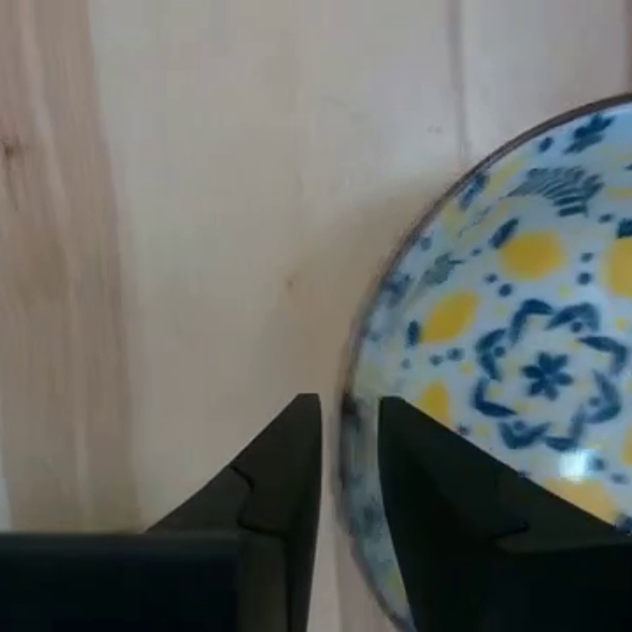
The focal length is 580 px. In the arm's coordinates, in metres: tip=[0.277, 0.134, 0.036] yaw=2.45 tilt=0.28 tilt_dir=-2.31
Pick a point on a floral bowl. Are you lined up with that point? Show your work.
Floral bowl: pixel (606, 318)
Spot straight below the gripper: (347, 416)
Gap right in the image ≈ 0.065 m
Gap up in the image ≈ 0.017 m
Image right, in the arm's axes = (cos(yaw), sin(yaw)) = (cos(2.45), sin(2.45)) = (-0.770, 0.638)
Image up, in the arm's axes = (-sin(yaw), cos(yaw)) = (-0.638, -0.770)
Move = gap right × image right + gap up × image up = 0.065 × (-0.770, 0.638) + 0.017 × (-0.638, -0.770) = (-0.061, 0.028) m
Target = tip + move = (0.277, 0.134) + (-0.061, 0.028) = (0.216, 0.162) m
Length of the move = √((-0.061)² + 0.028²) = 0.067 m
Lined up (within 0.02 m)? 0.067 ≥ 0.02, so no
